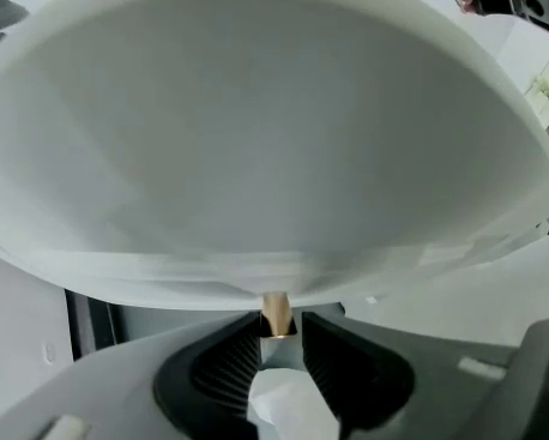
### Tell me if the point at [311, 362] is nearer to the camera than 200 millimeters.
Yes

### What is the depth value of the point at [243, 324]?
78 millimeters

### What distance is the point at [245, 325] from the camera at?
78 millimeters

